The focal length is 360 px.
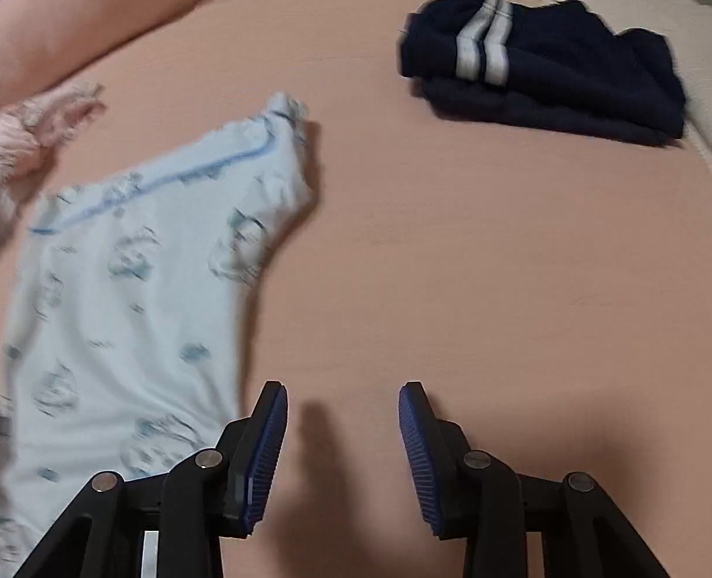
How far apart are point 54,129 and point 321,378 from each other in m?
0.474

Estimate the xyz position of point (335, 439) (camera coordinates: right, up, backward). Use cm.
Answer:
(-0.8, -5.7, -12.7)

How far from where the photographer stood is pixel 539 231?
0.157 meters

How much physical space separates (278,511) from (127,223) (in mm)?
195

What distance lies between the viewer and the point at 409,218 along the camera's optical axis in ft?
0.562

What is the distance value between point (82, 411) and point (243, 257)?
0.391ft

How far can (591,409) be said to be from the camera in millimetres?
115

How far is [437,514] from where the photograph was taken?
62 millimetres

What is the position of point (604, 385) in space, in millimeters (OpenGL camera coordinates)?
(103, -38, -118)

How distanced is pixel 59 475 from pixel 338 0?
0.569 m

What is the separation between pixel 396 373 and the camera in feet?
0.447

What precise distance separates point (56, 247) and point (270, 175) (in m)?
0.187

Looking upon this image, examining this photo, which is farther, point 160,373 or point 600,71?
point 600,71

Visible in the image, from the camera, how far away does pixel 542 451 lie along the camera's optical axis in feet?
0.367

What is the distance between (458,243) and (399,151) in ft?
0.237

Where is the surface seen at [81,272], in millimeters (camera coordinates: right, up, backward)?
(-180, 13, -186)

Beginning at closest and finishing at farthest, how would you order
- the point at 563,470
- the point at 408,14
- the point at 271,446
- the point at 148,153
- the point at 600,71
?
1. the point at 271,446
2. the point at 563,470
3. the point at 600,71
4. the point at 148,153
5. the point at 408,14

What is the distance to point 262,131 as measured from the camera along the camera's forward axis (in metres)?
0.208

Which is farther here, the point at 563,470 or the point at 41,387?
the point at 41,387

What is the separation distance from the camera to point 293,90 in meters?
0.252

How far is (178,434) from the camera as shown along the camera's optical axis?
12.2 cm

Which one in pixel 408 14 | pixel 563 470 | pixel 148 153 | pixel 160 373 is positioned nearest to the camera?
pixel 563 470

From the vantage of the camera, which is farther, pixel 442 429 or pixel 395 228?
pixel 395 228
